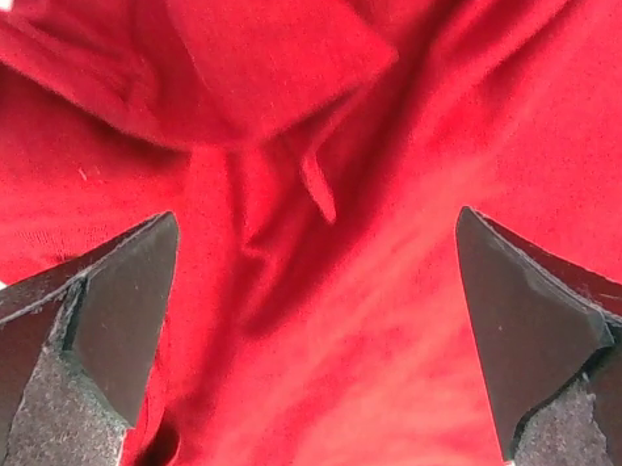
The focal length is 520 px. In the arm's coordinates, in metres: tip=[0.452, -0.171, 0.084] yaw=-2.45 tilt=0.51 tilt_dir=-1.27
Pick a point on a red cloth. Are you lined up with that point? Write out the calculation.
Red cloth: pixel (310, 50)
Where the gripper would land: (283, 146)
Offset right in the image ≈ 0.009 m
Offset up in the image ≈ 0.041 m
Image right, in the arm's axes = (cos(yaw), sin(yaw)) = (cos(-2.45), sin(-2.45)) = (-0.770, -0.638)
Image up, in the arm's axes = (-sin(yaw), cos(yaw)) = (0.638, -0.770)
Move = offset right × image right + offset up × image up = 0.009 × (-0.770, -0.638) + 0.041 × (0.638, -0.770) = (0.019, -0.037) m
Goal = tip + move = (0.452, -0.171) + (0.019, -0.037) = (0.471, -0.208) m
Length of the move = √(0.019² + (-0.037)²) = 0.042 m
Lined up (within 0.02 m)? 0.042 ≥ 0.02, so no
